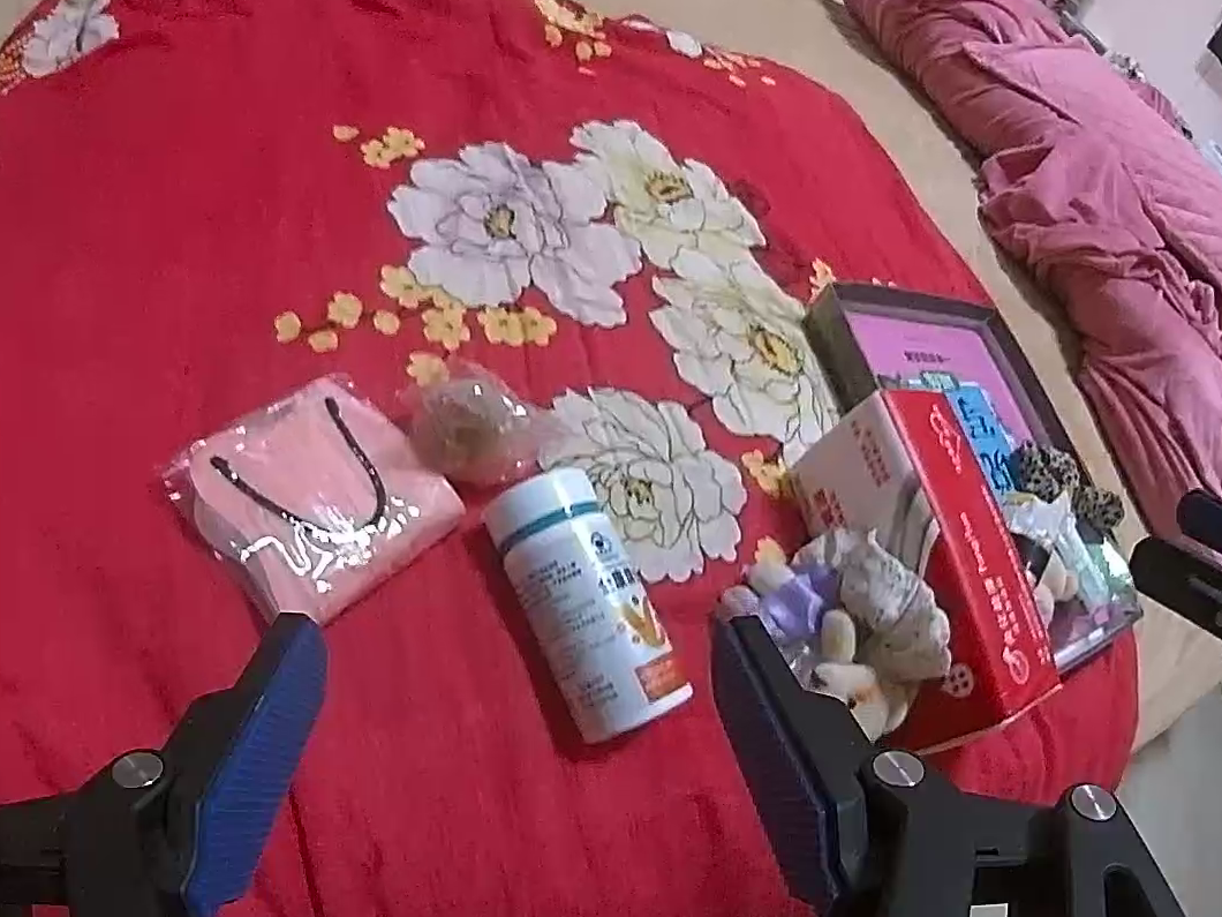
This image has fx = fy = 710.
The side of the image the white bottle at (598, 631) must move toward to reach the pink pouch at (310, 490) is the left.
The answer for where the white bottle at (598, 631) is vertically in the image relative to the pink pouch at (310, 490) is down.
